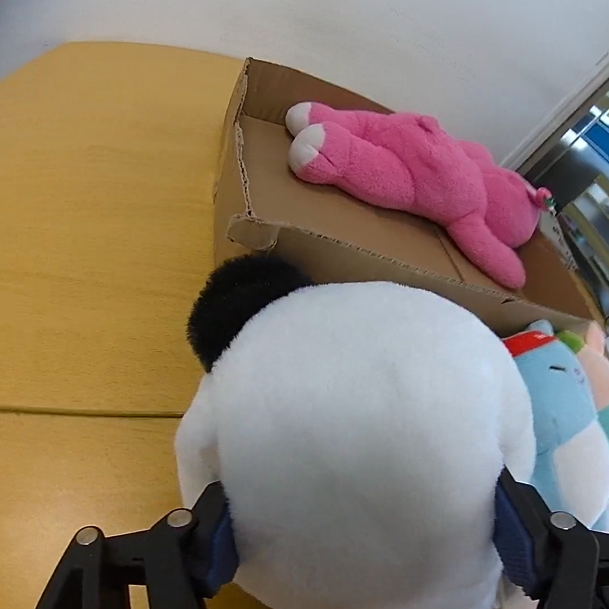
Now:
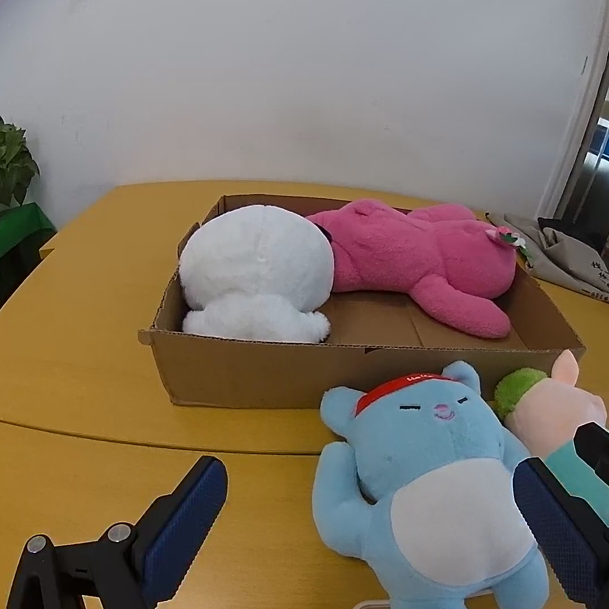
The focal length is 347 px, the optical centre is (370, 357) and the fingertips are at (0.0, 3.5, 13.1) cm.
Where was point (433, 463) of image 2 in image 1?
[580, 426]
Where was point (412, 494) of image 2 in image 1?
[569, 454]
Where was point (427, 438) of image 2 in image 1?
[575, 401]
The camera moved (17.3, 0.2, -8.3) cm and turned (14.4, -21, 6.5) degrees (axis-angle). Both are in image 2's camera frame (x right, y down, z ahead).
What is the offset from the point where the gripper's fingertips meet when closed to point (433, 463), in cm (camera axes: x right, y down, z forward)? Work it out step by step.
Same point in image 1: (580, 426)
Lens distortion: too large to triangulate
Estimated depth: about 20.5 cm
Right of the camera: about 3.9 cm
Down from the camera: about 6.5 cm
Offset = (right, down, depth) - fingertips = (3.9, 6.5, 20.5) - (0.0, 3.5, 13.1) = (3.9, 3.0, 7.4) cm
Is that point where the fingertips would close? no
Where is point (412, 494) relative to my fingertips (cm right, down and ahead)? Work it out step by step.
Same point in image 1: (569, 454)
Lens distortion: too large to triangulate
Estimated depth: about 19.7 cm
Right of the camera: about 2.5 cm
Down from the camera: about 8.3 cm
Offset = (right, down, depth) - fingertips = (2.5, 8.3, 19.7) - (0.0, 3.5, 13.1) = (2.5, 4.8, 6.6) cm
Is that point where the fingertips would close? no
